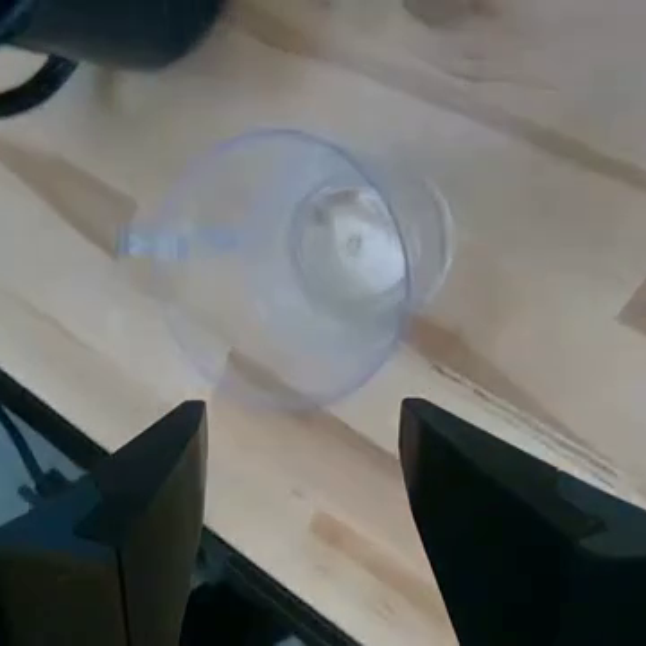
1. If I add a logo on one half, which half keeps it off the black mug at [133, 34], left or right?
right
2. Suppose the planner mirrors the frame horizontally. Which side, right or left, holds the black mug at [133, 34]?
right
